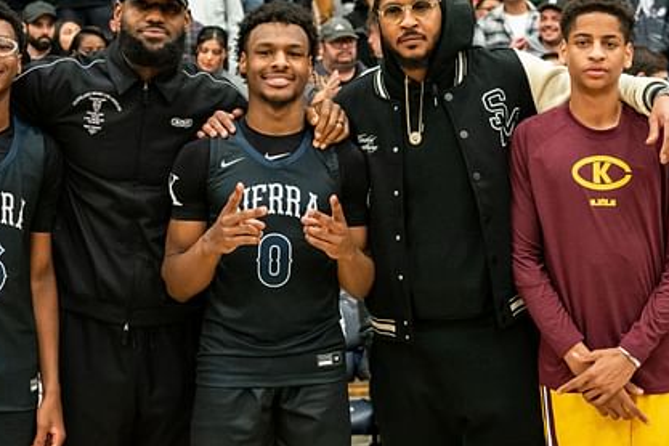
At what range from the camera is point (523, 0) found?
10790mm

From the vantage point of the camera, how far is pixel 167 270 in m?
4.31

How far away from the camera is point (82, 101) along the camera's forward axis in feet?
14.7

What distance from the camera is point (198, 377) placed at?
4.33 m

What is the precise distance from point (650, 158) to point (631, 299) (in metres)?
0.47

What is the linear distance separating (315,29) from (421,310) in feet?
3.38

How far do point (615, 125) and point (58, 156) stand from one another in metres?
1.88

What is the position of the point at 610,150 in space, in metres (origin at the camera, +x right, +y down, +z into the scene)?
(0.91, -0.24, 4.35)

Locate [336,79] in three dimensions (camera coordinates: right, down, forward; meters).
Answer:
(0.01, -0.51, 4.68)

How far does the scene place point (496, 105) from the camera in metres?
4.52

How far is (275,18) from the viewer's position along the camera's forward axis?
4.37 meters

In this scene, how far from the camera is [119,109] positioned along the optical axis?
4.48 metres

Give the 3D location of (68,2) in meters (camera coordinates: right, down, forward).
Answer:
(-2.31, -1.92, 11.24)

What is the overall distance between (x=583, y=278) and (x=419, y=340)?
1.90ft

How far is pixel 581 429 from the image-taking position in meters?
4.38

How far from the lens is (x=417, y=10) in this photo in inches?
173

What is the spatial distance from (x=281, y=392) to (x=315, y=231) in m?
0.57

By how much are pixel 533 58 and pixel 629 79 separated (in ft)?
1.26
